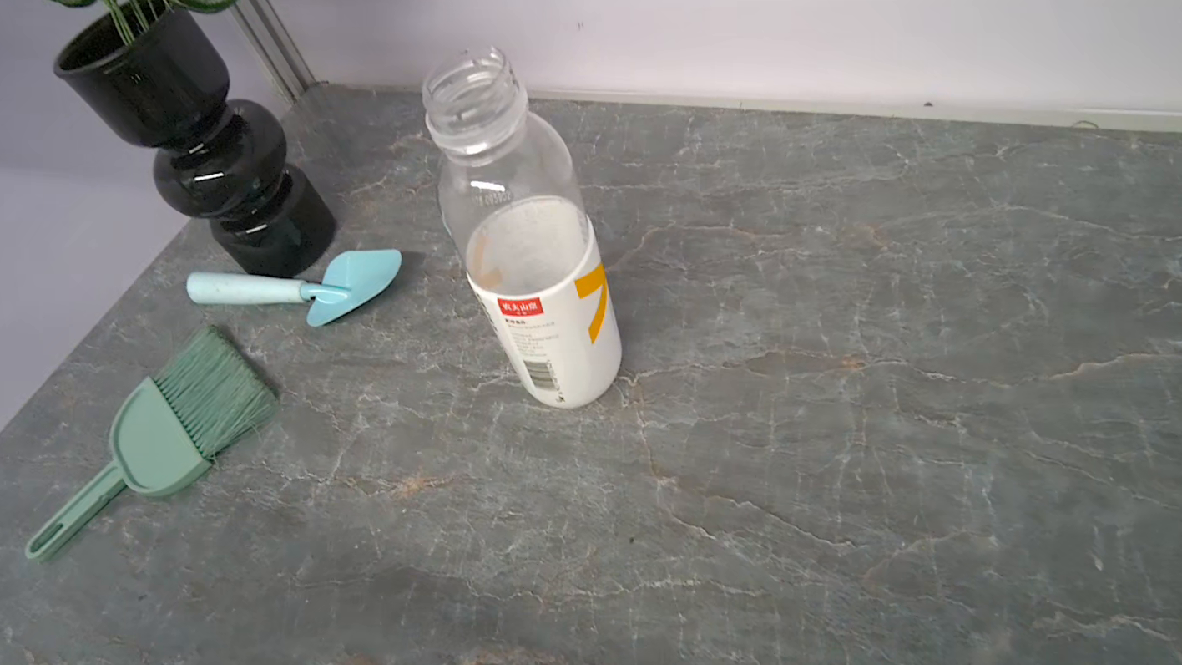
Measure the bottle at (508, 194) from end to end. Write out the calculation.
Real span ≈ 17.8 cm
Edge pixels: (463, 52), (576, 406)
Span in the image = √((576 − 463)² + (406 − 52)²) = 372 px
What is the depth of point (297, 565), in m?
0.349
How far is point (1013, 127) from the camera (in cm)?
37.3
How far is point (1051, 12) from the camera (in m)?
0.339
